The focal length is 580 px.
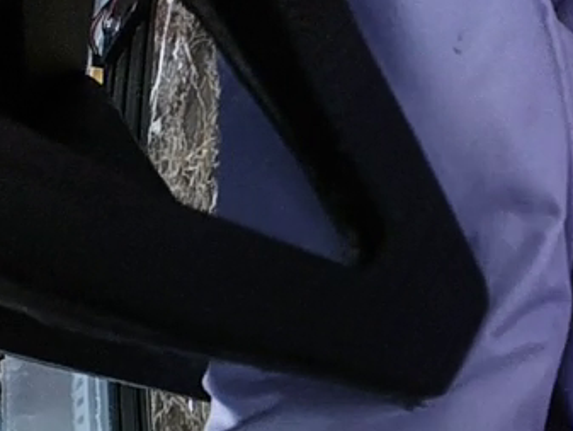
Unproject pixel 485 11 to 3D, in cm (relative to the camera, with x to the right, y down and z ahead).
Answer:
(2.9, -3.1, 8.0)

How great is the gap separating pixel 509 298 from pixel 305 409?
0.030 metres

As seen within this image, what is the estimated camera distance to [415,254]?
0.064m

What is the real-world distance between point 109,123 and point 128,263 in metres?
0.082

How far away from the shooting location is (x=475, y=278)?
68 mm

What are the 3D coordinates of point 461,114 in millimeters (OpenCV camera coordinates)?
(23, -14, 76)

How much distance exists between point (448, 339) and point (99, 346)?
68mm

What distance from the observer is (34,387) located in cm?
46.2

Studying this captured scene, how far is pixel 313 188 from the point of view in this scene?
6.6 cm

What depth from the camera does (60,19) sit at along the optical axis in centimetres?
9.7

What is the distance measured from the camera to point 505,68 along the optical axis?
3.04 inches

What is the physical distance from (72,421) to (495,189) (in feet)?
1.121

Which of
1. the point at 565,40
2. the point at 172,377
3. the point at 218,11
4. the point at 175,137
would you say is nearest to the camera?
the point at 218,11

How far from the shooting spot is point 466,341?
67 millimetres

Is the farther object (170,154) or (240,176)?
(170,154)

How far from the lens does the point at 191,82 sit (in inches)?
10.31

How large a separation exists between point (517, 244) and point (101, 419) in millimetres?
272

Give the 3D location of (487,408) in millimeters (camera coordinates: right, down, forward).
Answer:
(25, 24, 68)

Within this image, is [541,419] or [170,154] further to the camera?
[170,154]

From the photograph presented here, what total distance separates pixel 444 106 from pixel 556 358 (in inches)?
1.51

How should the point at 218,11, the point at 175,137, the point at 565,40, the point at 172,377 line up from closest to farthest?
the point at 218,11 < the point at 565,40 < the point at 172,377 < the point at 175,137

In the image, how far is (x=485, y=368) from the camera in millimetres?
69
